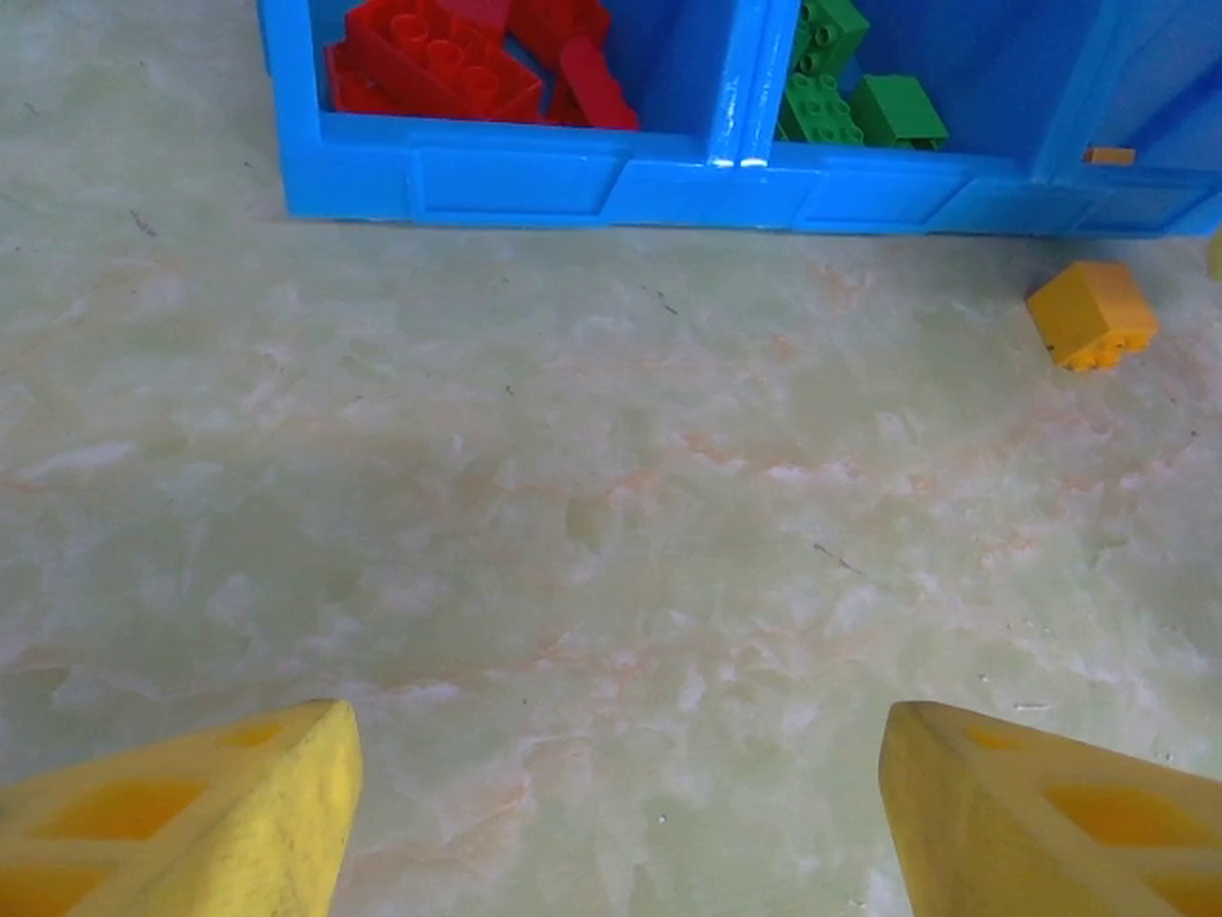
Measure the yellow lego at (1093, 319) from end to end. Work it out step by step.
True size ≈ 5.0 cm
Edge pixels: (1066, 270), (1117, 361)
Size in the image = √((1117 - 1066)² + (361 - 270)²) = 104 px
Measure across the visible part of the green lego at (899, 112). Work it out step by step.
True size ≈ 3.9 cm
Edge pixels: (852, 112), (936, 112)
Size in the image = 936 - 852 = 84 px
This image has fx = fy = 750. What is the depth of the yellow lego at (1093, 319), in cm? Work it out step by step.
Distance from the camera = focal length × true size / size in the image = 750 × 5.0 / 104 = 36.1 cm
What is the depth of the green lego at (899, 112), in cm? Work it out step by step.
Distance from the camera = focal length × true size / size in the image = 750 × 3.9 / 84 = 34.8 cm
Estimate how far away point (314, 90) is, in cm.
21.4
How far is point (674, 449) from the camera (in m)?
0.28
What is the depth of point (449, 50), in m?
0.27
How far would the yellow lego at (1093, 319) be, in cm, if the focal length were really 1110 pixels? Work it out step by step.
Distance from the camera = focal length × true size / size in the image = 1110 × 5.0 / 104 = 53.4 cm
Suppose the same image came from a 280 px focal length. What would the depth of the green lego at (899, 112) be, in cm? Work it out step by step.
Distance from the camera = focal length × true size / size in the image = 280 × 3.9 / 84 = 13.0 cm
